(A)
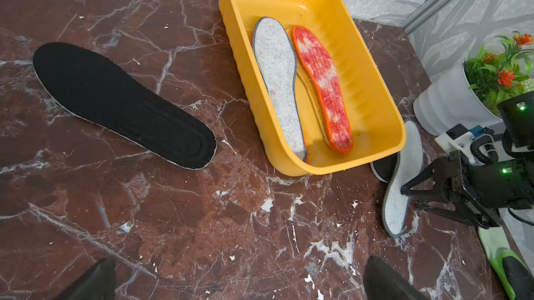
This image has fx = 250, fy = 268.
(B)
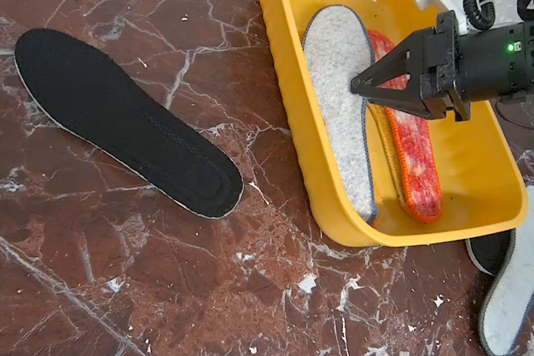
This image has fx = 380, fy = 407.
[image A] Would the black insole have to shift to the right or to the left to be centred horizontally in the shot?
right
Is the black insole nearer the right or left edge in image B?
left
